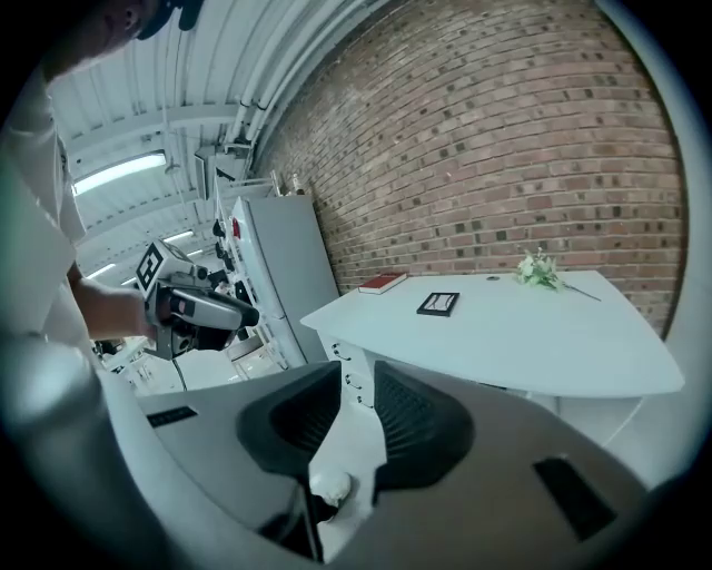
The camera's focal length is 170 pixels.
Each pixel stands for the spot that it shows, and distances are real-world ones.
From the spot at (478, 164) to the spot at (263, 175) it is 95 inches.
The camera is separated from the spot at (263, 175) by 74 inches.
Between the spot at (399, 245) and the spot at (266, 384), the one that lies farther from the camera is the spot at (399, 245).
